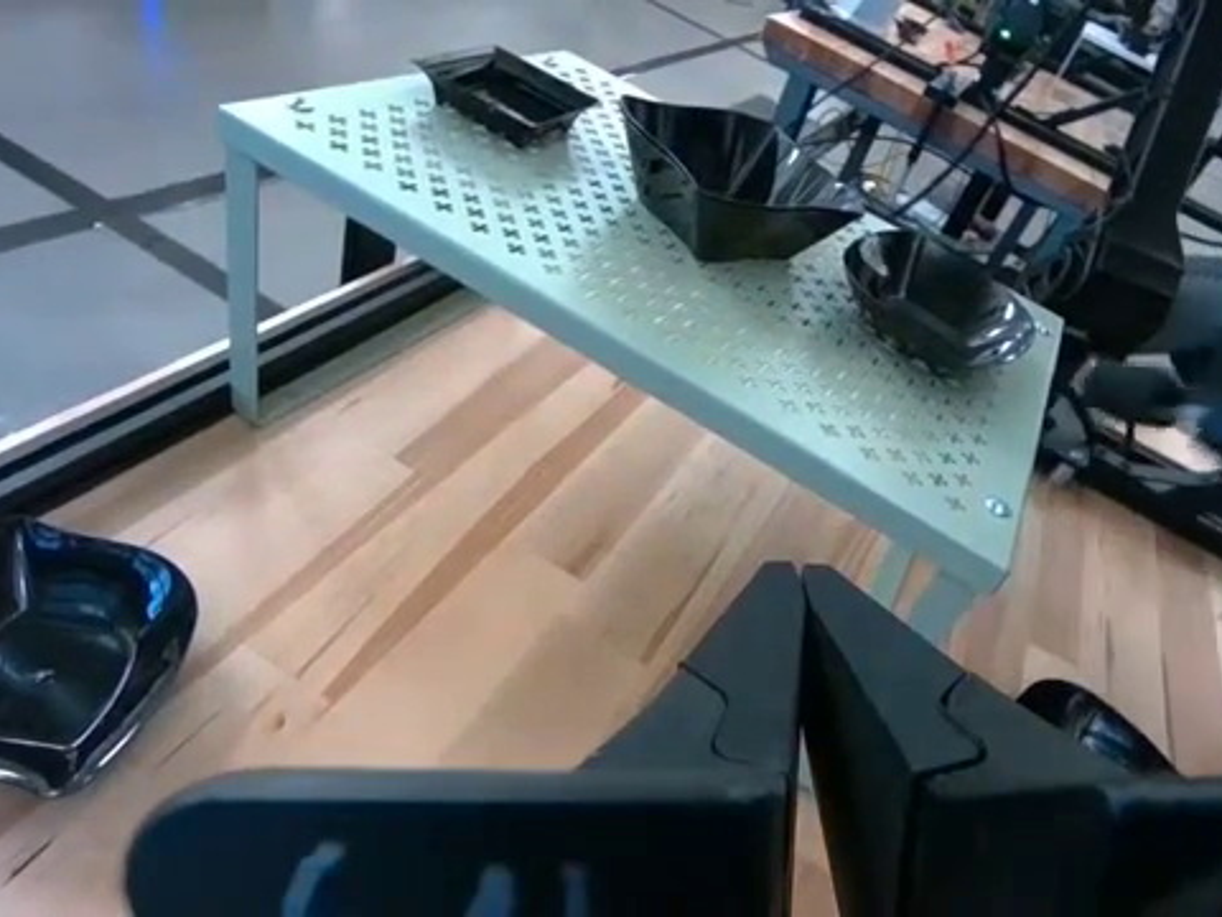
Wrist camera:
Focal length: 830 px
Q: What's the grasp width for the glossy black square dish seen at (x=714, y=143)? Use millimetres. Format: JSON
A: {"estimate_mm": 100}
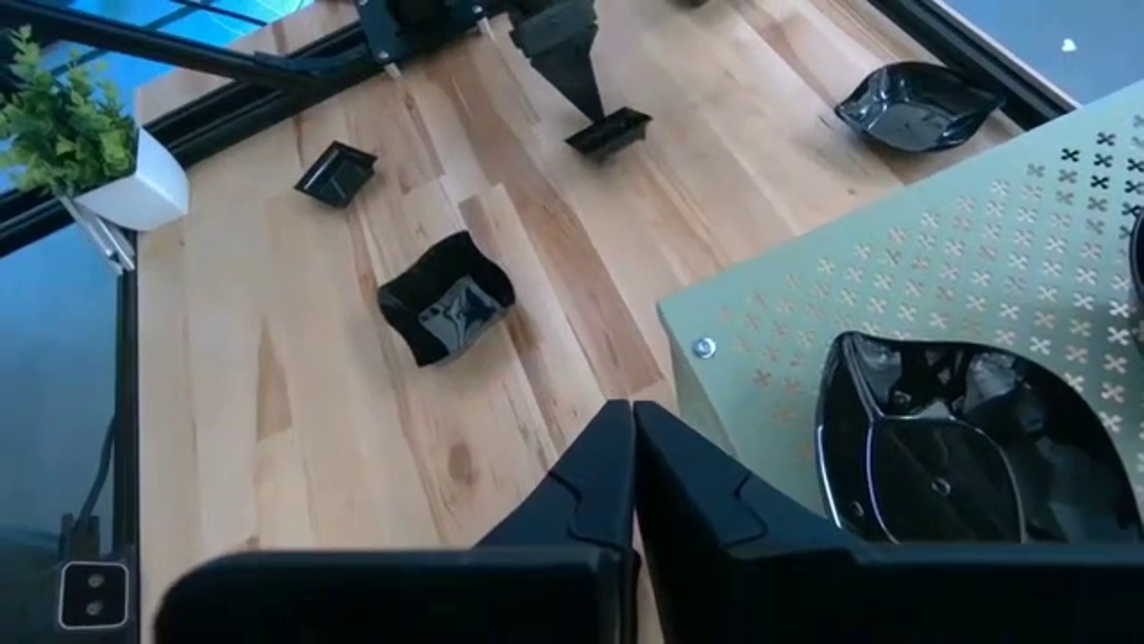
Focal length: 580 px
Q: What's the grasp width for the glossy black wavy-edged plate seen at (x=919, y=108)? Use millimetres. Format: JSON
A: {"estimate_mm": 84}
